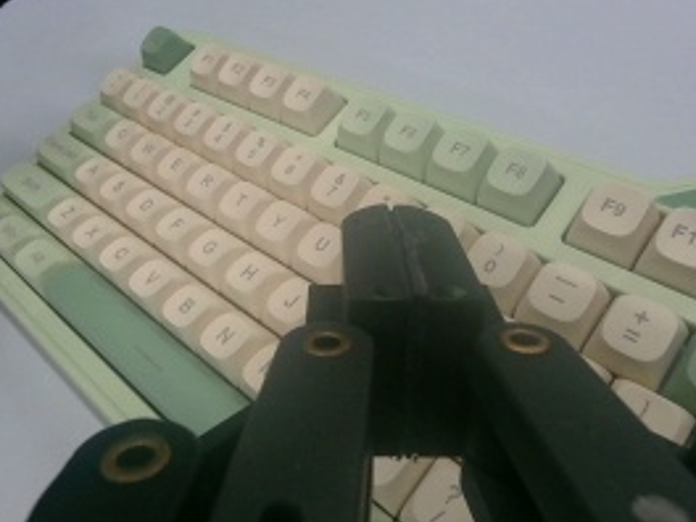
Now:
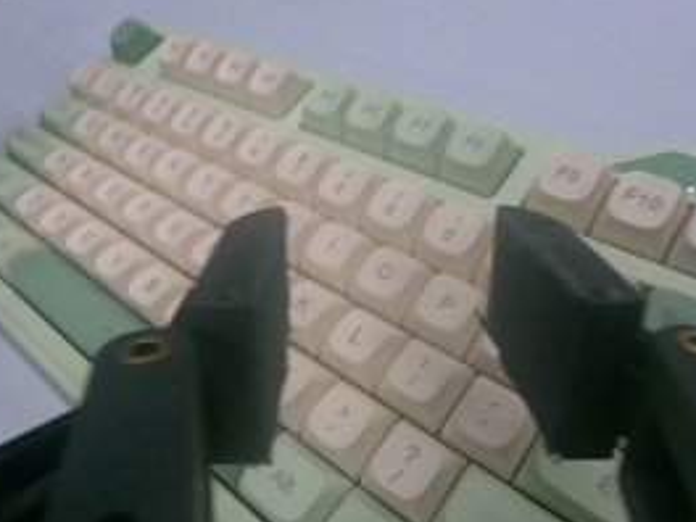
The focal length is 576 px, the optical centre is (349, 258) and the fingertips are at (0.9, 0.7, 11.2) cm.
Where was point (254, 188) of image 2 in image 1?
[289, 208]
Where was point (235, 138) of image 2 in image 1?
[270, 155]
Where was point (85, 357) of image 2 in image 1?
[121, 378]
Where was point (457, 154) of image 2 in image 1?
[498, 181]
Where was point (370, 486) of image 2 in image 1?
out of view
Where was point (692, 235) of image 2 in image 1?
out of view
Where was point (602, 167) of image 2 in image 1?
[648, 201]
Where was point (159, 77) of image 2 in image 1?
[190, 88]
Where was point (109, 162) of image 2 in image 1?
[142, 175]
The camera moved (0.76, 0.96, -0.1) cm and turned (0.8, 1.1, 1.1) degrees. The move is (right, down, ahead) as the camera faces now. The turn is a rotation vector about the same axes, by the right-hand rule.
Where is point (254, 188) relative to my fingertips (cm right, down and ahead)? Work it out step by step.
Match in image 1: (289, 208)
Lens distortion: small
Without the rotation = (289, 208) rotated by (-0.8, -1.1, -1.1) degrees = (277, 217)
Disparity in y = 217 - 188 = 29 px
Pixels from centre = 217 - 258 = -41 px
Depth = (focal length · move down - pixels from centre · move ahead) / disparity = (576 · 0.96 - (-41) · (-0.1)) / 29 = (552.96 - 4.1) / 29 = 548.86 / 29 = 18.9 cm
Right of the camera = (x - centre x) · depth / focal length = (254 - 349) · 18.9 / 576 = -3.1 cm
Down from the camera = (y - centre y) · depth / focal length = (188 - 258) · 18.9 / 576 = -2.3 cm
From the fingertips = (right, down, depth) - fingertips = (-3.1, -2.3, 18.9) - (0.9, 0.7, 11.2) = (-4.0, -3.0, 7.7) cm
Between the fingers? no
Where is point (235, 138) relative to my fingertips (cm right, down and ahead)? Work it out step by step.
Match in image 1: (270, 155)
Lens distortion: small
Without the rotation = (270, 155) rotated by (-0.8, -1.1, -1.1) degrees = (257, 165)
Disparity in y = 165 - 138 = 27 px
Pixels from centre = 165 - 258 = -93 px
Depth = (focal length · move down - pixels from centre · move ahead) / disparity = (576 · 0.96 - (-93) · (-0.1)) / 27 = (552.96 - 9.3) / 27 = 543.66 / 27 = 20.1 cm
Right of the camera = (x - centre x) · depth / focal length = (235 - 349) · 20.1 / 576 = -4.0 cm
Down from the camera = (y - centre y) · depth / focal length = (138 - 258) · 20.1 / 576 = -4.2 cm
From the fingertips = (right, down, depth) - fingertips = (-4.0, -4.2, 20.1) - (0.9, 0.7, 11.2) = (-4.9, -4.9, 8.9) cm
Between the fingers? no
